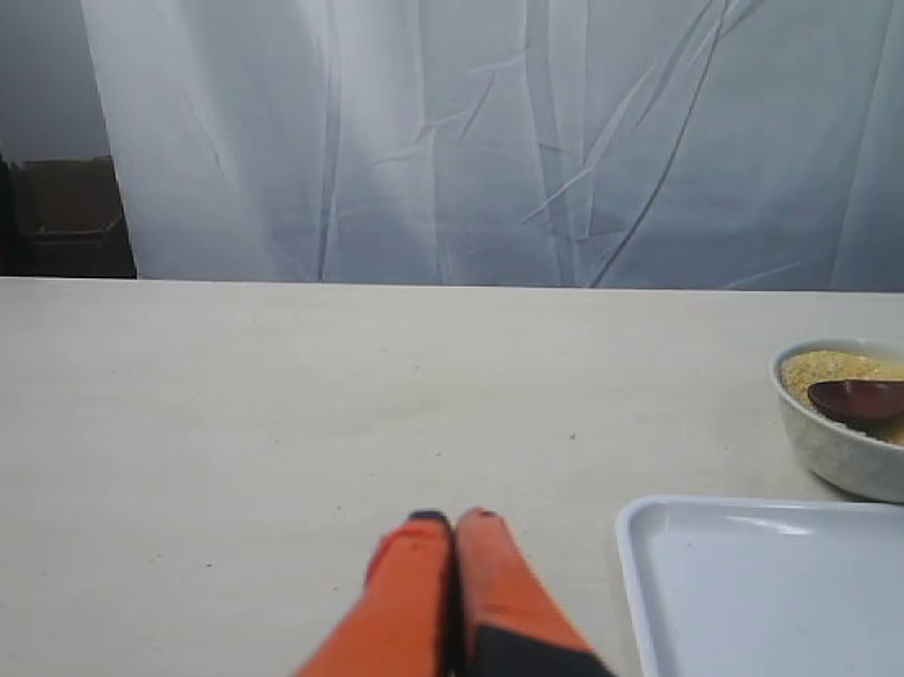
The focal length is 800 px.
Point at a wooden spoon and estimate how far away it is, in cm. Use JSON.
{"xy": [883, 397], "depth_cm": 47.9}
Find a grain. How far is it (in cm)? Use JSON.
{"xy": [816, 370], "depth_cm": 50.2}
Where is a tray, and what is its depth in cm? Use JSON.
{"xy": [810, 637], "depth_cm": 36.7}
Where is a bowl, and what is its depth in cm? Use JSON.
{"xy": [867, 462], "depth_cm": 42.7}
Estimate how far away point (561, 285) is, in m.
0.846
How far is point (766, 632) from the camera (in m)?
0.370
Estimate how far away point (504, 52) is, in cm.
74.4
